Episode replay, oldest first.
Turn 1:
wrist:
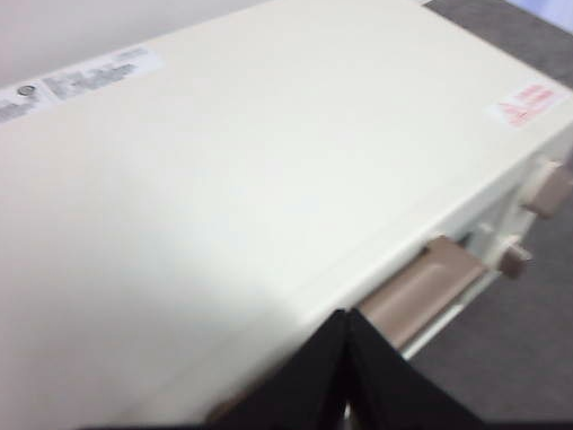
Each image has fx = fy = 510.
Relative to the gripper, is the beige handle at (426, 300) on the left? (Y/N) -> N.
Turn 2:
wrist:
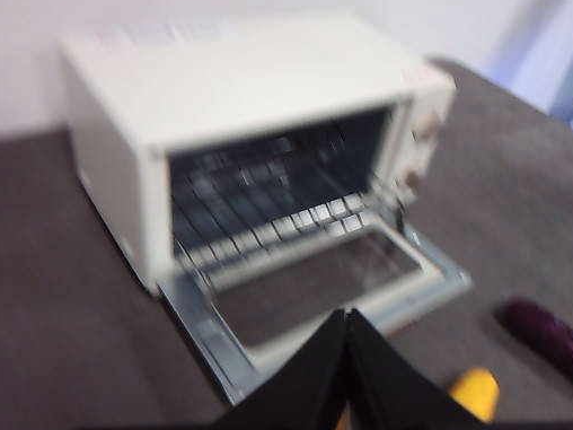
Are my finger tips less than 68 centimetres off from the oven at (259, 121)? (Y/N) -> Y.
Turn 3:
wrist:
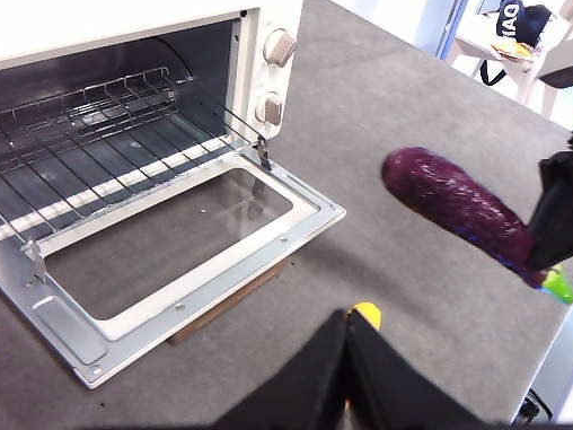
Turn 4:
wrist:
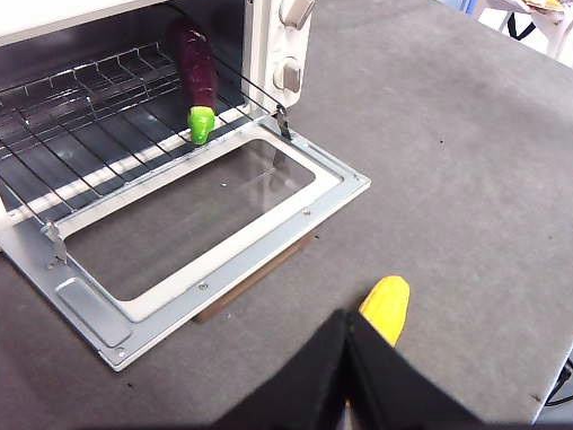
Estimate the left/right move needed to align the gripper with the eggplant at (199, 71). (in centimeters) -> left by 14.1
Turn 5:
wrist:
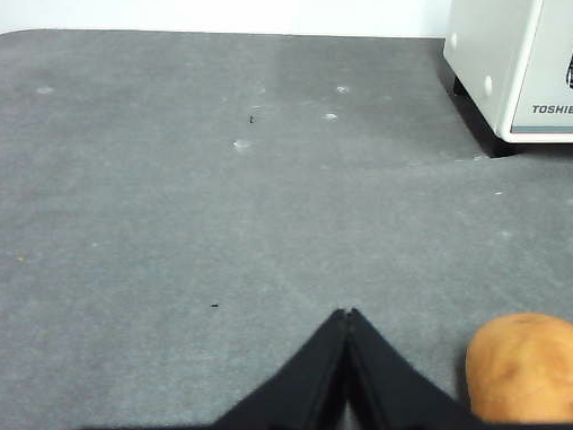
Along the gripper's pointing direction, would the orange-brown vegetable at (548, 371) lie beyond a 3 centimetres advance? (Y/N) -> Y.
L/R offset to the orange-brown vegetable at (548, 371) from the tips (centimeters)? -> right by 7.3
